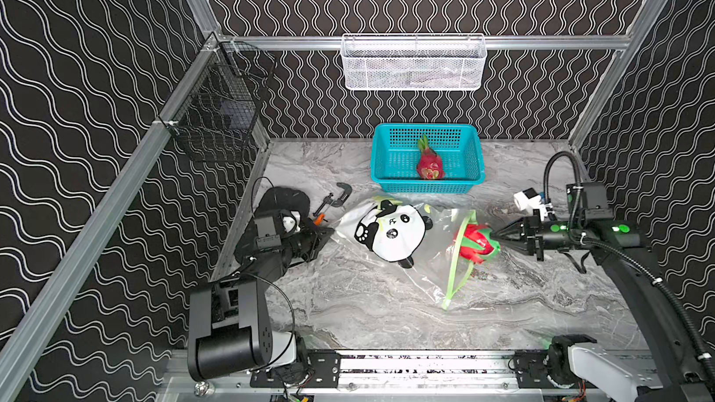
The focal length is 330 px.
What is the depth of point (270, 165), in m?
1.158
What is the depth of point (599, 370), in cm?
56.8
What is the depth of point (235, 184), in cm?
108.8
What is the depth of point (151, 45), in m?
0.715
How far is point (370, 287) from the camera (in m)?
0.889
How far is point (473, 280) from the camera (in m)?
0.903
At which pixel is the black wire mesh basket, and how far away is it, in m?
(217, 109), 0.967 m
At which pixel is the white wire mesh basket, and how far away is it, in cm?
(435, 61), 103.6 cm
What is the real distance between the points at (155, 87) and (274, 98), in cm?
42.5
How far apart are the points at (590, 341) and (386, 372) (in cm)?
45.2
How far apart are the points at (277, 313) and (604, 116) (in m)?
1.180
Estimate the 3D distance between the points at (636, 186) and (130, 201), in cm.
121.8
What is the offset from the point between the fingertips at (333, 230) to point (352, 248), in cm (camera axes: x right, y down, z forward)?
5.4, 4.8, -1.0
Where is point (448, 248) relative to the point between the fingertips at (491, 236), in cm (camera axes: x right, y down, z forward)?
-8.2, 3.7, 5.7
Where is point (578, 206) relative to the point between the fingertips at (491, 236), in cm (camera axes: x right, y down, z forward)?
14.2, -7.1, -8.0
